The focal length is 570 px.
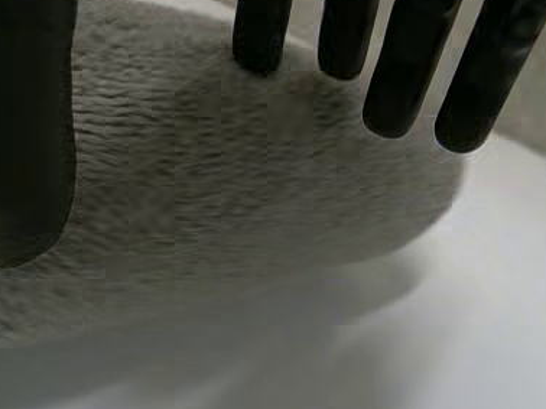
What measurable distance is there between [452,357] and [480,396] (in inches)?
0.85

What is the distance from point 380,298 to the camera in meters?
0.277

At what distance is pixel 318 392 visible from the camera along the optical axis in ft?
0.711

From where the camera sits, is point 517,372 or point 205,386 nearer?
point 205,386

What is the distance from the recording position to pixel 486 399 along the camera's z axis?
238 mm

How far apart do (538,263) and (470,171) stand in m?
0.124

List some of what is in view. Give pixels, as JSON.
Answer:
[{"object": "towel", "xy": [168, 179]}]

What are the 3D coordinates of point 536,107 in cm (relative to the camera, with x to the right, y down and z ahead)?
(25.4, -9.3, 55.2)

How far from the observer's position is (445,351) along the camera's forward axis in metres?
0.257

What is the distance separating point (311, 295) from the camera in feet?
0.866

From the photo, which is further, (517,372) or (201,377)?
(517,372)

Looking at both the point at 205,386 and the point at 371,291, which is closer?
the point at 205,386

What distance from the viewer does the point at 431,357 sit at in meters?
0.251

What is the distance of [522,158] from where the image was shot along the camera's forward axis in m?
0.529

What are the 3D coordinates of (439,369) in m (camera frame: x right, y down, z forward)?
(0.072, 0.071, 0.246)

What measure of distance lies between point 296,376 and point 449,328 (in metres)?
0.092

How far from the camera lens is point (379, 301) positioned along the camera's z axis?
0.275m

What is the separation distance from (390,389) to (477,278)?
0.118 metres
